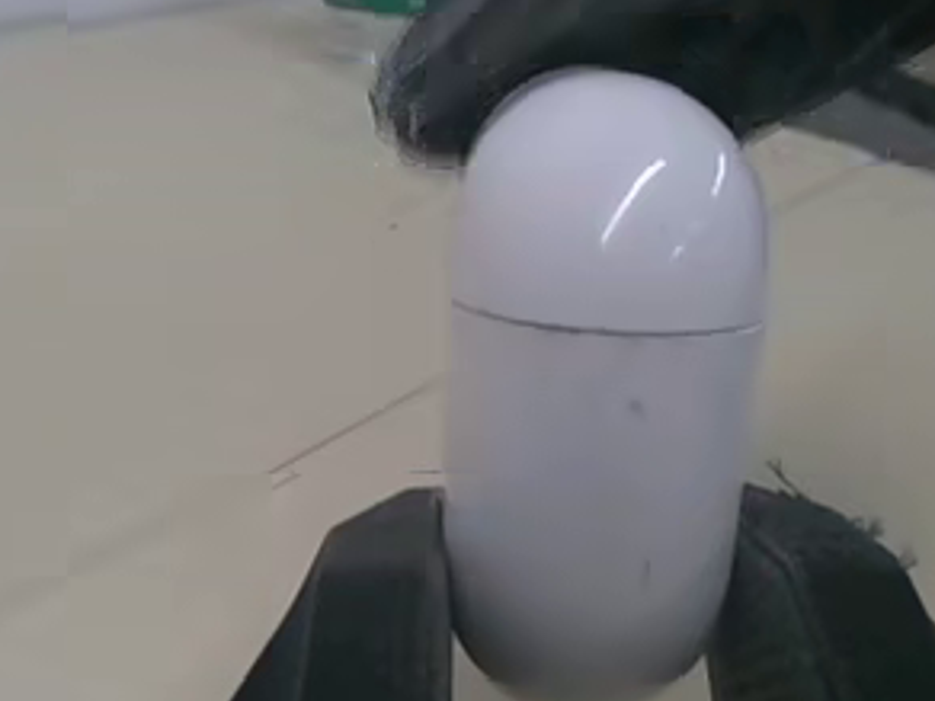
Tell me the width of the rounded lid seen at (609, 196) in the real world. Roughly 0.8 inches
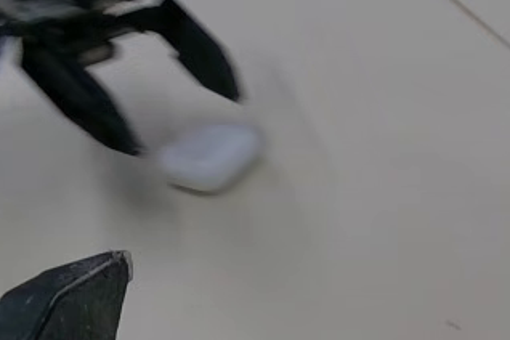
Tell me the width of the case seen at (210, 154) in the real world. Roughly 2.4 inches
